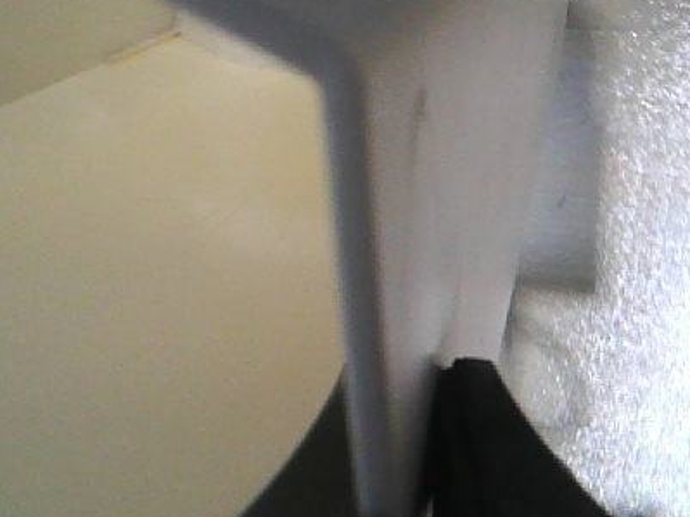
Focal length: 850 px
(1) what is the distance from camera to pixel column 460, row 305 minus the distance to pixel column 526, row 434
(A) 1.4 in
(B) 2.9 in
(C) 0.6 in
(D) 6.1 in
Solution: A
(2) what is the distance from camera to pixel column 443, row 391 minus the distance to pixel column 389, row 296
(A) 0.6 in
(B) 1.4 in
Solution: B
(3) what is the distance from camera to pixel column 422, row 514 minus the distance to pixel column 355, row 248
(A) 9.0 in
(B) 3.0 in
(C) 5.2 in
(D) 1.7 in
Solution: D
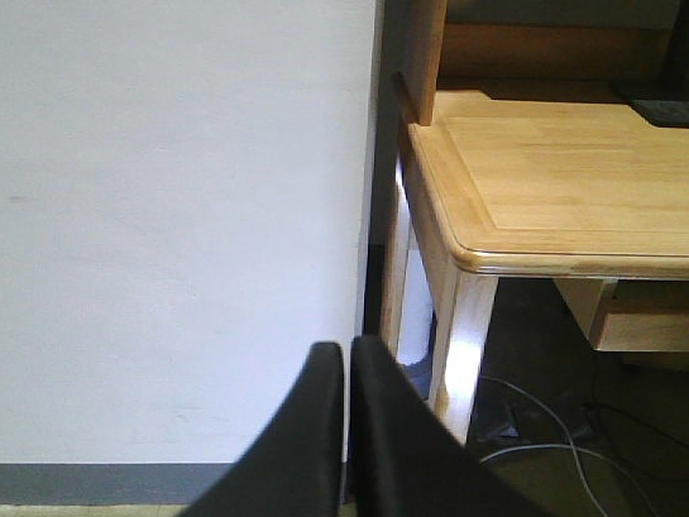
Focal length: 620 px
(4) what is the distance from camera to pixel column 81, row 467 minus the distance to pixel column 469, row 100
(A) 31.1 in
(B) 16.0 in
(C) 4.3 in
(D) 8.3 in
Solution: D
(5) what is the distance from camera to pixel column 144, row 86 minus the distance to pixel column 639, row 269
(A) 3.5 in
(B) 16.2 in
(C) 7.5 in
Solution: C
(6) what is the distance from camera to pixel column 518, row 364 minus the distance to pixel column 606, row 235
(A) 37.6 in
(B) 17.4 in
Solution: A
